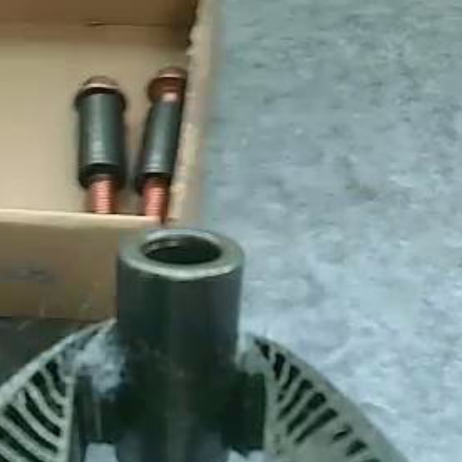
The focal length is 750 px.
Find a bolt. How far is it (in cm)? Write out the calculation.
Pixel: (101, 101)
Opposite edges: (77, 146), (123, 145)
Apparent size = √((123 − 77)² + (146 − 145)²) = 46 px
Real size ≈ 1.7 cm
Distance = focal length × real size / apparent size = 750 × 1.7 / 46 = 27.7 cm
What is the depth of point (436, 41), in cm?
31.1
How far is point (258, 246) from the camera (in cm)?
25.2
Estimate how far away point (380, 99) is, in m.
0.292
